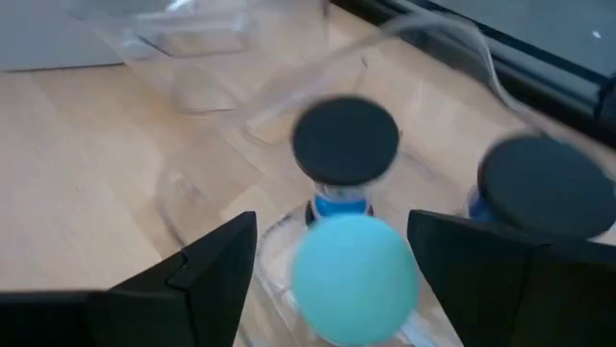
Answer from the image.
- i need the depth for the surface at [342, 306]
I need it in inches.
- The depth is 4.0 inches.
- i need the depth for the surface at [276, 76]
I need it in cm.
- It's 29.7 centimetres away.
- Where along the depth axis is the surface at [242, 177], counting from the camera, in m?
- Roughly 0.246 metres.
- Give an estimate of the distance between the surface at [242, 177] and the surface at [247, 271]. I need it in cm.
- Close to 15.8 centimetres.
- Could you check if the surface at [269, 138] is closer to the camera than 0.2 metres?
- No.
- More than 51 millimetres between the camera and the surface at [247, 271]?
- Yes.
